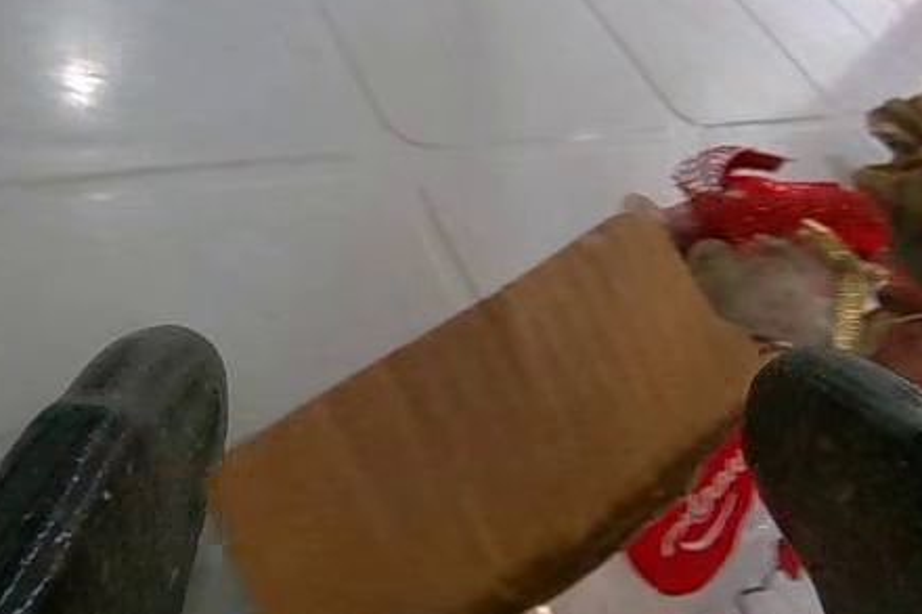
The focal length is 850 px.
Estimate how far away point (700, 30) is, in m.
0.298
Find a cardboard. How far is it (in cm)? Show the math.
Location: (468, 476)
Edges: (368, 370), (554, 595)
Size in the image = √((554 - 368)² + (595 - 370)²) = 292 px
Actual size ≈ 3.7 cm
Depth = focal length × actual size / size in the image = 850 × 3.7 / 292 = 10.8 cm
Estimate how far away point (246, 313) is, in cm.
12.6
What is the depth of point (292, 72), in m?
0.169
